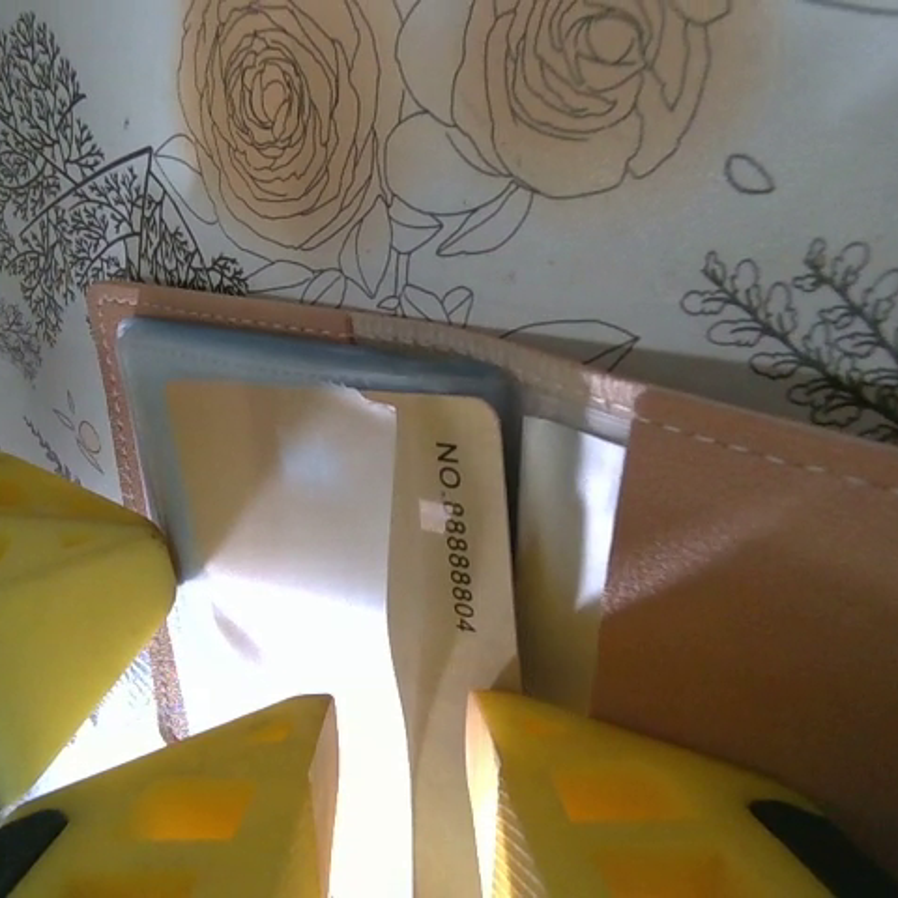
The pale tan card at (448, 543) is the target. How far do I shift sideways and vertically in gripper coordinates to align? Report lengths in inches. right: 0.2 in and up: 0.9 in
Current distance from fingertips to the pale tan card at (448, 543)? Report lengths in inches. 1.0 in
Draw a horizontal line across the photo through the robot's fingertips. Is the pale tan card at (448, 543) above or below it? above
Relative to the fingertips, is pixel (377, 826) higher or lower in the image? lower
